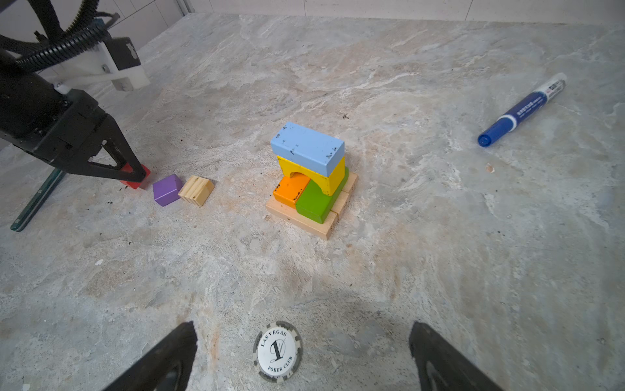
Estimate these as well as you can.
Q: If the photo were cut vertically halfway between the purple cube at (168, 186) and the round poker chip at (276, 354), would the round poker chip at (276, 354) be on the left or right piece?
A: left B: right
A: B
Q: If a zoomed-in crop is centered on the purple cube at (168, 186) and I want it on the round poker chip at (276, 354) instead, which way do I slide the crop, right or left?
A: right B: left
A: A
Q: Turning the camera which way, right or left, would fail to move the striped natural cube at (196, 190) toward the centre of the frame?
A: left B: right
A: B
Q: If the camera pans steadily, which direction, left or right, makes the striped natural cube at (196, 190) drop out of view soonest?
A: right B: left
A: A
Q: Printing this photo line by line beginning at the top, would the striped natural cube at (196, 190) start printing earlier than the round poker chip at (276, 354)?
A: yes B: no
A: A
